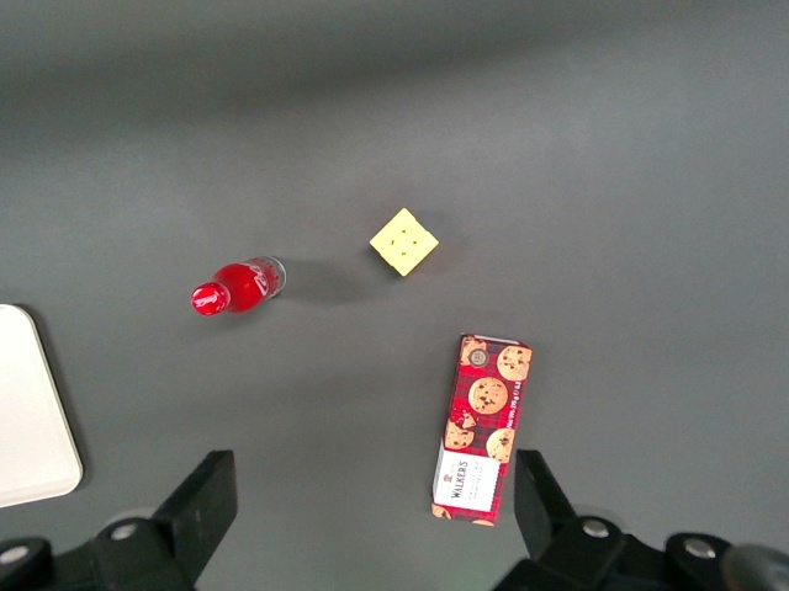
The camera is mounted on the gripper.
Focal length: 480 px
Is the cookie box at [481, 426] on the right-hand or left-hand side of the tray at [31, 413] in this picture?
right

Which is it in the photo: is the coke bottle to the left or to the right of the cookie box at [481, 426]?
left

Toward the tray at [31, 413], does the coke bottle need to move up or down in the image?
down

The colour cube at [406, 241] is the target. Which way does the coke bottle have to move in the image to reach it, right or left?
right

